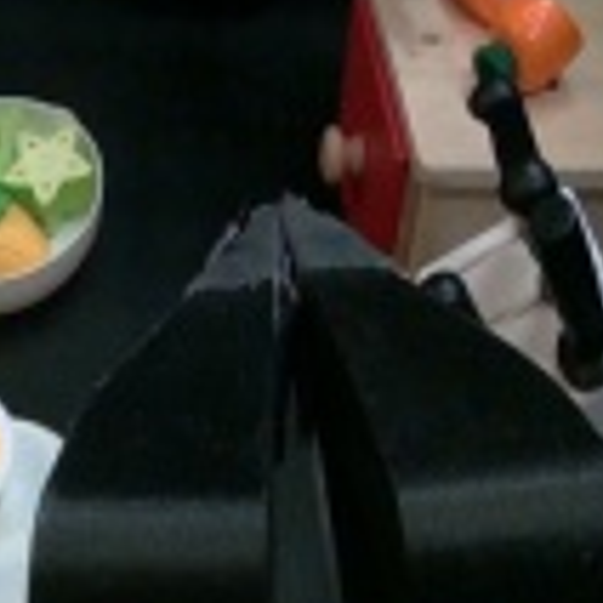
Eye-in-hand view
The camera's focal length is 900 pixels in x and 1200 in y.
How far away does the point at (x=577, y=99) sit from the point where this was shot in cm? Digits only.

44.1

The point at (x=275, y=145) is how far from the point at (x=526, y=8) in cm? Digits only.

19.6

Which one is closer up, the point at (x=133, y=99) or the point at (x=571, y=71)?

point at (x=571, y=71)

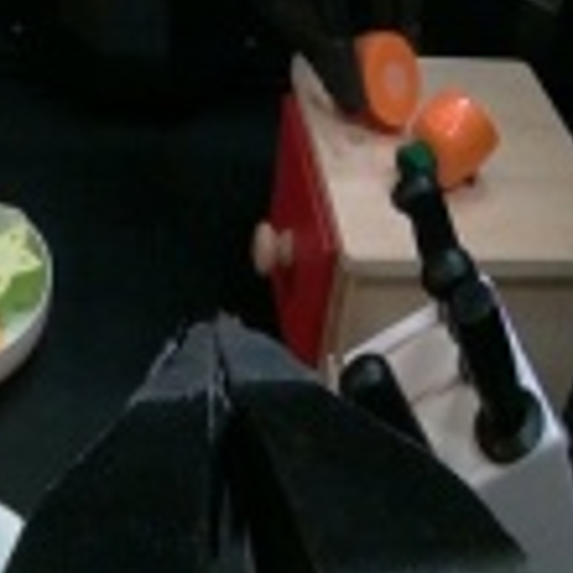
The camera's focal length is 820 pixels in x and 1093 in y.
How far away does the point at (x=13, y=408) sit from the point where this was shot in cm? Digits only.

45.5

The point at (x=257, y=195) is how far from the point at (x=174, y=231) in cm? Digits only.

7.2

